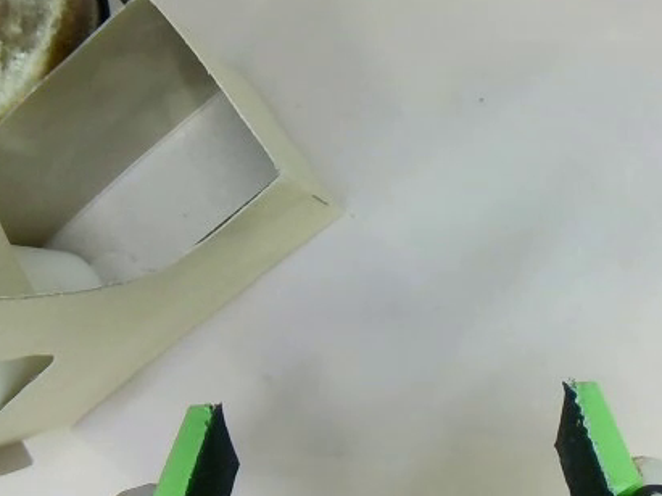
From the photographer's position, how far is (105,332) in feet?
0.62

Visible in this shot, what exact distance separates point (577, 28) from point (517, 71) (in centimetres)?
3.7

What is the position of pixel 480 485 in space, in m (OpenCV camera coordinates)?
(0.061, 0.100, 0.225)

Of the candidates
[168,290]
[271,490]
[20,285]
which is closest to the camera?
[20,285]

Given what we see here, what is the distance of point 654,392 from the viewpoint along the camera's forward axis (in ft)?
0.69

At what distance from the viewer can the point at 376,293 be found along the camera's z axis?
9.58 inches

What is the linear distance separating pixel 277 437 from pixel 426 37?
190 millimetres

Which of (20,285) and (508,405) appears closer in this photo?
(20,285)

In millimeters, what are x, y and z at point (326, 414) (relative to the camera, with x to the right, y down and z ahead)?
(-3, 71, 243)

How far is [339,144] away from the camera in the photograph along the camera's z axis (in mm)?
254

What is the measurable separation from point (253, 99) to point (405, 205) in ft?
0.26

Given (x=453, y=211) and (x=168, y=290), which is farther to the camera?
(x=453, y=211)

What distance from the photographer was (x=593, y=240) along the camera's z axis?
224mm

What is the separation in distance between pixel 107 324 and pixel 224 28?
0.532ft

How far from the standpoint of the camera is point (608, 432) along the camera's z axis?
105 millimetres

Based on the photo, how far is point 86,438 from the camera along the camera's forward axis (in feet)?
0.88

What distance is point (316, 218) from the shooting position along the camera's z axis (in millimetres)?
236
